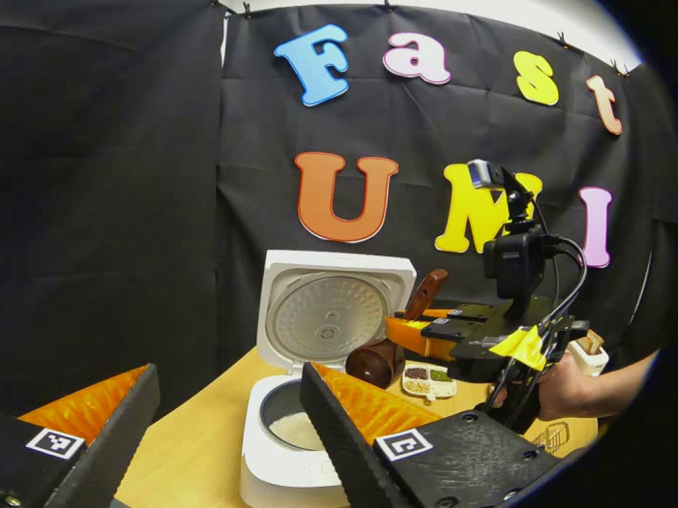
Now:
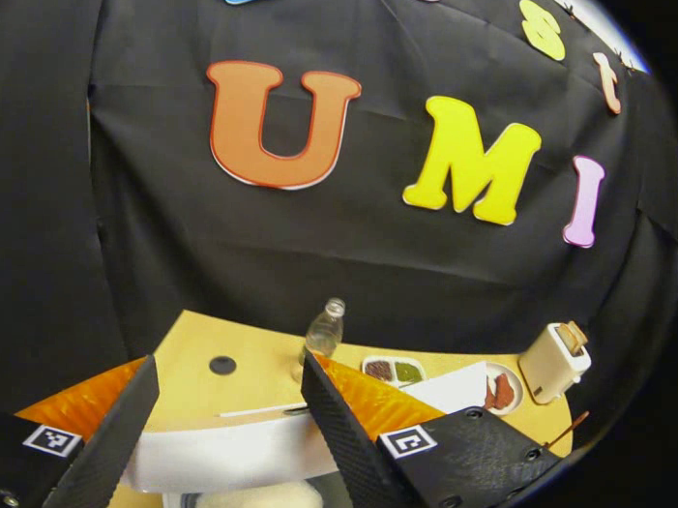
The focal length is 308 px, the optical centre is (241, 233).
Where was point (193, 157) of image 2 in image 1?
[286, 220]
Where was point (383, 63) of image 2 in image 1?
[411, 144]
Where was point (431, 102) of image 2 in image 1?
[448, 169]
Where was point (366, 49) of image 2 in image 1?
[399, 135]
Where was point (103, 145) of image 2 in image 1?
[223, 208]
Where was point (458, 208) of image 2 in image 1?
[479, 250]
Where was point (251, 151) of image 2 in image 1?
[326, 217]
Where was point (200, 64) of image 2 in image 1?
[290, 153]
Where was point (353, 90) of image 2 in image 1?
[392, 168]
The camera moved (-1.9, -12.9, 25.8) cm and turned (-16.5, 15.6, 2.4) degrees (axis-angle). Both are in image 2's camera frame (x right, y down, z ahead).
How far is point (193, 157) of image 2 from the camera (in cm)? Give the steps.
Same point in image 1: (286, 220)
Lens distortion: too large to triangulate
Depth: about 59.3 cm
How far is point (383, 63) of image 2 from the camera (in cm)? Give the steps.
Same point in image 1: (411, 144)
Lens distortion: too large to triangulate
Depth: about 47.8 cm
